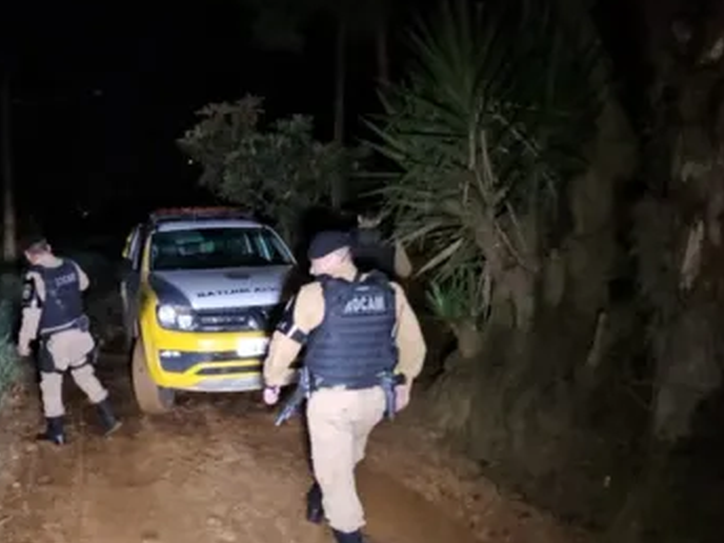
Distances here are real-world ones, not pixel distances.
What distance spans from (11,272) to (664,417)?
1593 cm

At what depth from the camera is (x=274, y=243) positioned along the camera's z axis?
10.6 meters

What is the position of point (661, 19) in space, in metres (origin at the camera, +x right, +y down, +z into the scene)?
(1.80, -1.52, 7.03)

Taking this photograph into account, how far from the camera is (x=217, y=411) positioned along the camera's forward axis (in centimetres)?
976

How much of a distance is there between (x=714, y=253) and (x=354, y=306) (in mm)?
2256

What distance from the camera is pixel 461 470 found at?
808cm

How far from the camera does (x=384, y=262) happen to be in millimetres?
10759

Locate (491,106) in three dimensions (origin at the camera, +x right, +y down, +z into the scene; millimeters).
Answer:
(941, -1217, 8378)

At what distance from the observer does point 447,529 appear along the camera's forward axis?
7.17m

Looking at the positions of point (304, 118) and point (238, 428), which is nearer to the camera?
point (238, 428)

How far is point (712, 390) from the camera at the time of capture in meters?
6.72

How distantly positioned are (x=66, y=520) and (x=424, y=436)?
3191 mm

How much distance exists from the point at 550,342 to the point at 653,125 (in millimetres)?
1864

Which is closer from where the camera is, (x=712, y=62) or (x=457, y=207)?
(x=712, y=62)

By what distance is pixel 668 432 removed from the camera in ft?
22.1

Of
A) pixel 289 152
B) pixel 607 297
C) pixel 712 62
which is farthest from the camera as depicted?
pixel 289 152

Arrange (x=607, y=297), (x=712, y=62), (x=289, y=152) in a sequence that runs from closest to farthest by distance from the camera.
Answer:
(x=712, y=62)
(x=607, y=297)
(x=289, y=152)

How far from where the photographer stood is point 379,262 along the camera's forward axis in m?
10.7

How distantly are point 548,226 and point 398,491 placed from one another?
94.0 inches

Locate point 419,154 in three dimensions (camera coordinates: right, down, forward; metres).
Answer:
(0.44, -0.90, 8.72)

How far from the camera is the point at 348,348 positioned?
5777 mm

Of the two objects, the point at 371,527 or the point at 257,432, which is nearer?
the point at 371,527

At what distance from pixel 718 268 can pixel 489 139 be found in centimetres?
233
